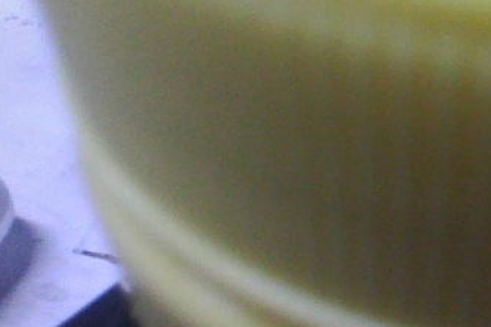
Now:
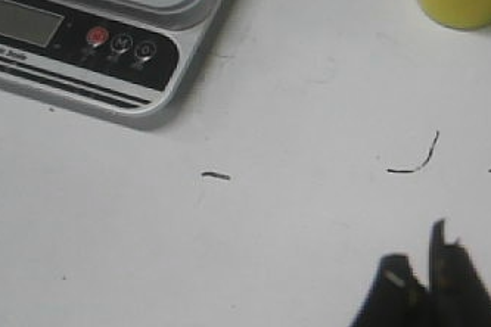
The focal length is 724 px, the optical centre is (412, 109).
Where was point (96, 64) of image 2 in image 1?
out of view
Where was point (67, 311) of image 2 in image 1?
out of view
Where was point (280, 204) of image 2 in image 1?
out of view
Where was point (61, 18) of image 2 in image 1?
out of view
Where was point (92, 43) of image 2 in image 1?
out of view
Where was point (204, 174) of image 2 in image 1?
out of view
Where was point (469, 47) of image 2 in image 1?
out of view
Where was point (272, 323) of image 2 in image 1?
out of view
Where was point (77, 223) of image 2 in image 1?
out of view
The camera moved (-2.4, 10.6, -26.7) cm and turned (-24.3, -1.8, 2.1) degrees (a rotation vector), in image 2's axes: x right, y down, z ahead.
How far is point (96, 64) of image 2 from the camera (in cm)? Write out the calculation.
Same point in image 1: out of view, so can't triangulate
Estimated depth: about 39.5 cm
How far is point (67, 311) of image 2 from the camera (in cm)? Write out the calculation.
Same point in image 1: out of view, so can't triangulate
Estimated depth: about 35.8 cm
